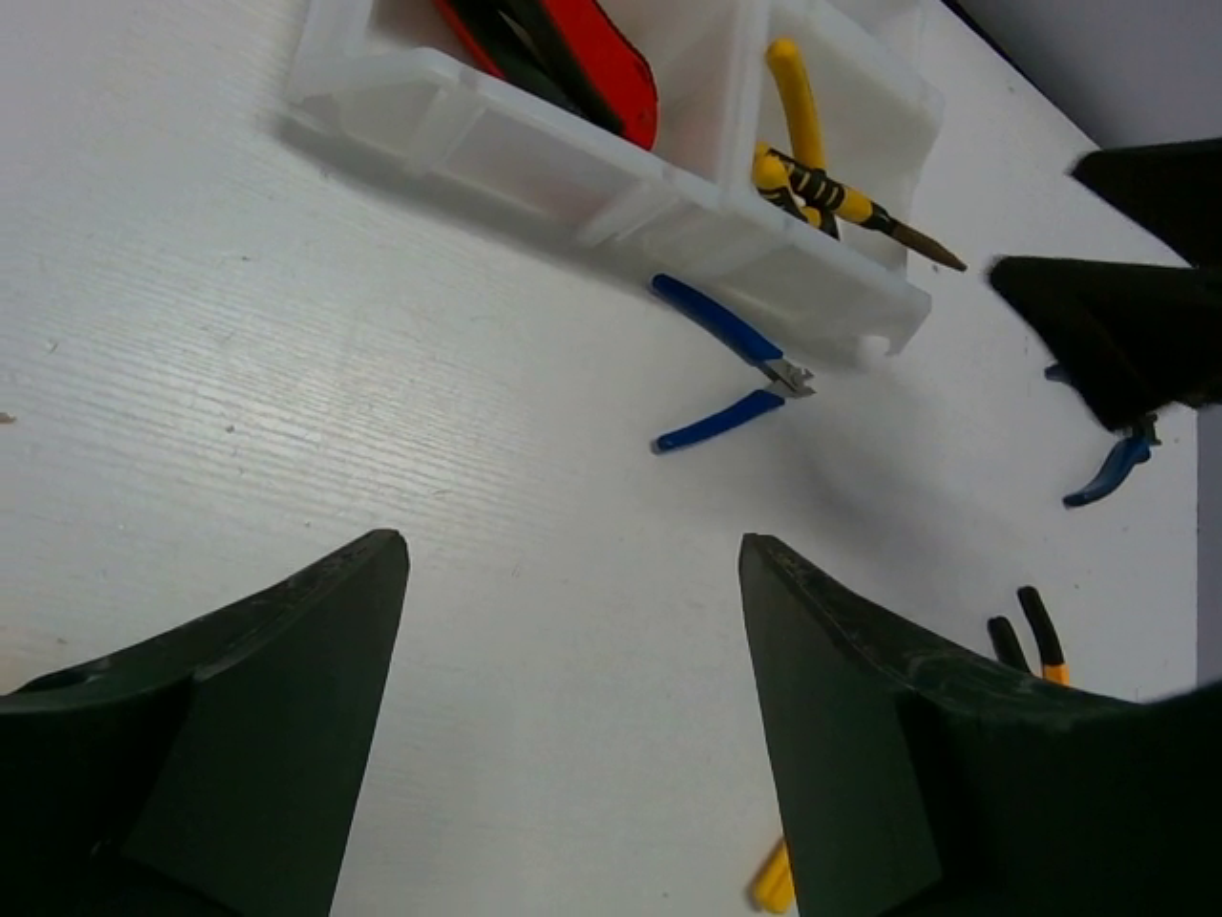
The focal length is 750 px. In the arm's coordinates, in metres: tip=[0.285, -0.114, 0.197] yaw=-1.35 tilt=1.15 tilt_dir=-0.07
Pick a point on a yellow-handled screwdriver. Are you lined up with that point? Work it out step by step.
Yellow-handled screwdriver: at (812, 186)
Where the gripper would land if it went straight down: (343, 574)
Error right in the picture ≈ 0.197 m
Error up in the picture ≈ 0.194 m
Picture right, in the arm's axes = (cos(yaw), sin(yaw)) = (cos(-1.35), sin(-1.35)) = (0.219, -0.976)
Picture up, in the arm's axes = (-sin(yaw), cos(yaw)) = (0.976, 0.219)
Move = error right × picture right + error up × picture up = 0.197 × (0.219, -0.976) + 0.194 × (0.976, 0.219) = (0.232, -0.150) m
New position = tip + move = (0.285, -0.114) + (0.232, -0.150) = (0.517, -0.264) m
Length of the move = √(0.232² + (-0.150)²) = 0.276 m
Lined up (within 0.02 m)? 0.276 ≥ 0.02, so no
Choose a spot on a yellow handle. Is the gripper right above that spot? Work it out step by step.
Yellow handle: at (787, 65)
Where the gripper would land if it went straight down: (343, 574)
Error right in the picture ≈ 0.157 m
Error up in the picture ≈ 0.230 m
Picture right, in the arm's axes = (cos(yaw), sin(yaw)) = (cos(-1.35), sin(-1.35)) = (0.219, -0.976)
Picture up, in the arm's axes = (-sin(yaw), cos(yaw)) = (0.976, 0.219)
Move = error right × picture right + error up × picture up = 0.157 × (0.219, -0.976) + 0.230 × (0.976, 0.219) = (0.259, -0.103) m
New position = tip + move = (0.285, -0.114) + (0.259, -0.103) = (0.544, -0.217) m
Length of the move = √(0.259² + (-0.103)²) = 0.279 m
Lined up (within 0.02 m)? 0.279 ≥ 0.02, so no
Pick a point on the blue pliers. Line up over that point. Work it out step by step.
Blue pliers: at (787, 377)
Where the gripper would land if it went straight down: (343, 574)
Error right in the picture ≈ 0.236 m
Error up in the picture ≈ 0.116 m
Picture right, in the arm's axes = (cos(yaw), sin(yaw)) = (cos(-1.35), sin(-1.35)) = (0.219, -0.976)
Picture up, in the arm's axes = (-sin(yaw), cos(yaw)) = (0.976, 0.219)
Move = error right × picture right + error up × picture up = 0.236 × (0.219, -0.976) + 0.116 × (0.976, 0.219) = (0.165, -0.205) m
New position = tip + move = (0.285, -0.114) + (0.165, -0.205) = (0.450, -0.319) m
Length of the move = √(0.165² + (-0.205)²) = 0.263 m
Lined up already (within 0.02 m)? 0.263 ≥ 0.02, so no
